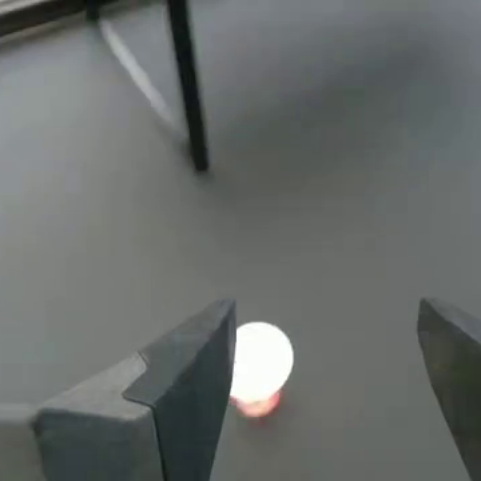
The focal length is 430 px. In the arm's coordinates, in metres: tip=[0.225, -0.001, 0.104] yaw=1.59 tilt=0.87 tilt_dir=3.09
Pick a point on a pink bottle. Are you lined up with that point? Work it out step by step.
Pink bottle: at (257, 366)
Where the gripper would land if lowered straight down: (283, 402)
Error right in the picture ≈ -0.015 m
Error up in the picture ≈ 0.003 m
Picture right, in the arm's axes = (cos(yaw), sin(yaw)) = (cos(1.59), sin(1.59)) = (-0.019, 1.000)
Picture up, in the arm's axes = (-sin(yaw), cos(yaw)) = (-1.000, -0.019)
Move = error right × picture right + error up × picture up = -0.015 × (-0.019, 1.000) + 0.003 × (-1.000, -0.019) = (-0.003, -0.015) m
Target = tip + move = (0.225, -0.001) + (-0.003, -0.015) = (0.222, -0.016) m
Length of the move = √((-0.003)² + (-0.015)²) = 0.015 m
Lined up (within 0.02 m)? 0.015 < 0.02, so yes
